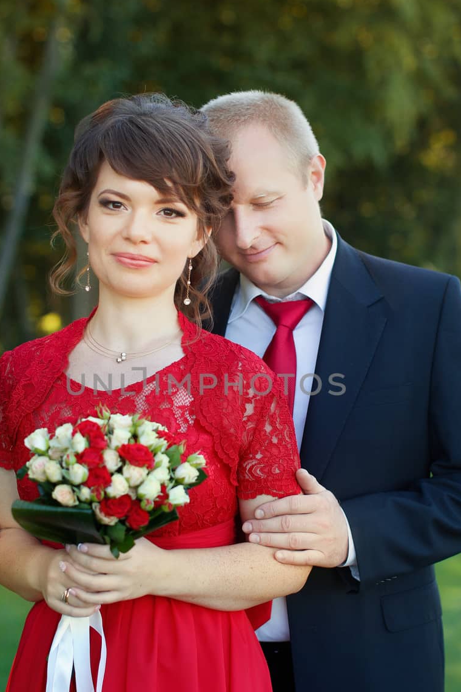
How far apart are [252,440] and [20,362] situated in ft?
2.30

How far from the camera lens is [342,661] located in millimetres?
2993

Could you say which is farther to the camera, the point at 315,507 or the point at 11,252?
the point at 11,252

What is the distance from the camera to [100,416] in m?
2.50

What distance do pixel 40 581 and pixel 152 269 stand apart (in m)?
0.87

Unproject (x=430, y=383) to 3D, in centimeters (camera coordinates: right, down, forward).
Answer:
(62, 12, 301)

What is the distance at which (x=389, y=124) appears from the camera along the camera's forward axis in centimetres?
1822

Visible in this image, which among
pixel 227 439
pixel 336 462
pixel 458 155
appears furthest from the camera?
pixel 458 155

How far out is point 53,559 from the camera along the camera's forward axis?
2.43 metres

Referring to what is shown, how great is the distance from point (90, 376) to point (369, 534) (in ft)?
3.02

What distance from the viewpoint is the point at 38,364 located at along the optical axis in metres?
2.67

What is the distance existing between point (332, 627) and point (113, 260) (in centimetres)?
133

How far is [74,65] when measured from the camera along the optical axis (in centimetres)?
1636

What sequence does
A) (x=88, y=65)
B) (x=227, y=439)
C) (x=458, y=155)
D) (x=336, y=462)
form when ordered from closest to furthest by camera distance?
(x=227, y=439)
(x=336, y=462)
(x=88, y=65)
(x=458, y=155)

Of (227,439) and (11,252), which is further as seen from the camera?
(11,252)

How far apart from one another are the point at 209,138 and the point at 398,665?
1.72 meters

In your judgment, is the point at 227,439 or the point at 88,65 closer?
the point at 227,439

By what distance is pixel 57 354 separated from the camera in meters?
2.70

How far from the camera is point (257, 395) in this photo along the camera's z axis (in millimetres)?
2574

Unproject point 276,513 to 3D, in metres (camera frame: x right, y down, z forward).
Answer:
(0.12, 0.44, 2.52)

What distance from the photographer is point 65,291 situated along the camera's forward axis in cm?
300

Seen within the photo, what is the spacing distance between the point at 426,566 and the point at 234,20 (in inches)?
641

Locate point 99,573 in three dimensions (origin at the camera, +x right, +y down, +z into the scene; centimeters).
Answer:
(-32, 55, 234)
